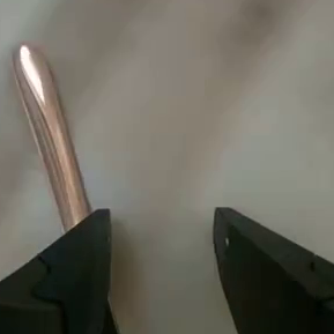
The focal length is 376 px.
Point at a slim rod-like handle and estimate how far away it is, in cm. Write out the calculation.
Position in the image: (49, 132)
Edge pixels: (35, 140), (68, 131)
Size in pixels = √((68 − 35)² + (140 − 131)²) = 34 px
Physical size ≈ 1.2 cm
Depth = focal length × physical size / size in pixels = 376 × 1.2 / 34 = 13.3 cm
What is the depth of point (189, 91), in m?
0.13
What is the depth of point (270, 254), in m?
0.07
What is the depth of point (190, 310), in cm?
11.1
